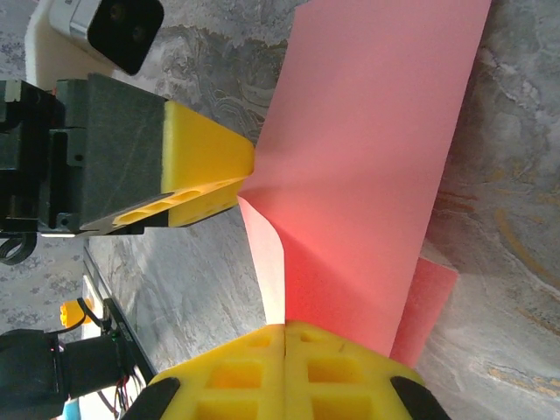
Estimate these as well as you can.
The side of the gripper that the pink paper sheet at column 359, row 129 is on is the right.
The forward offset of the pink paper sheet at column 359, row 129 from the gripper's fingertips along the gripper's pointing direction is 6.9 cm.
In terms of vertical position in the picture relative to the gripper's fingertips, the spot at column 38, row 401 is further down.
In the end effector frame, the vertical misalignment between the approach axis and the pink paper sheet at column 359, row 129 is 4.3 cm up.
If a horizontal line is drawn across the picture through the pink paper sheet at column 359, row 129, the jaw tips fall below it.
